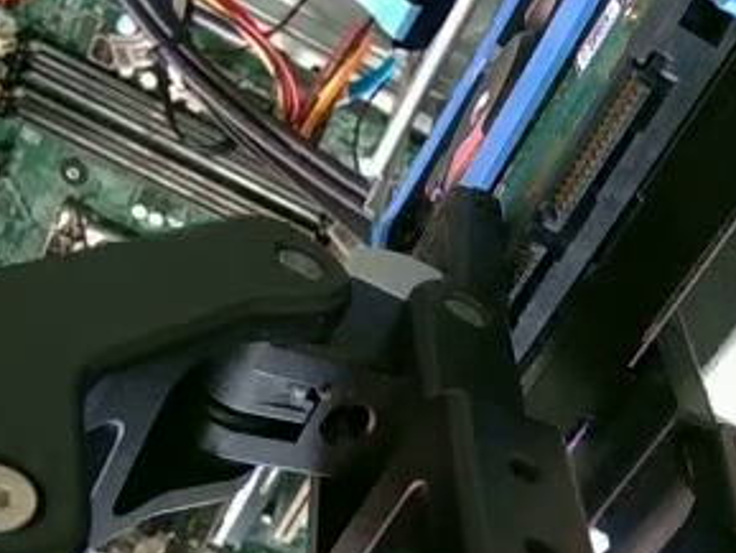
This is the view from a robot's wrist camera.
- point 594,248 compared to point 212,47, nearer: point 594,248
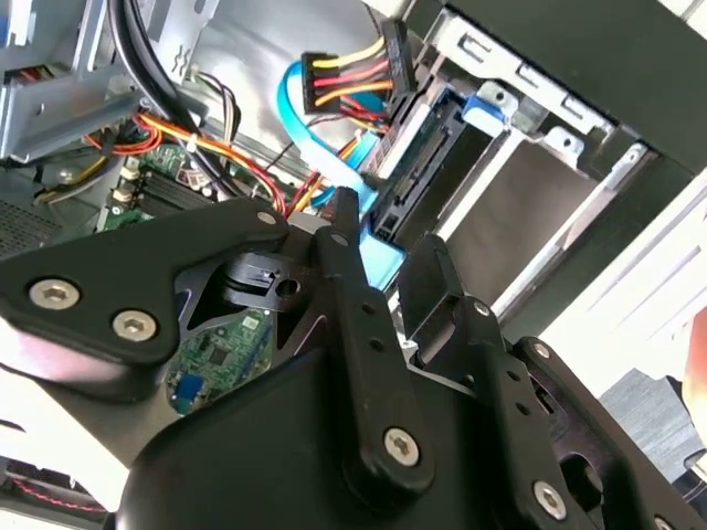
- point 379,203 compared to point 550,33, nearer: point 550,33
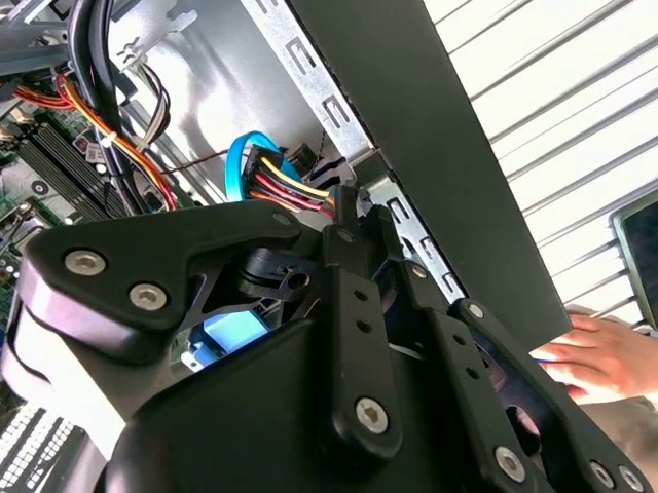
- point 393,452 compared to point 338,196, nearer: point 393,452
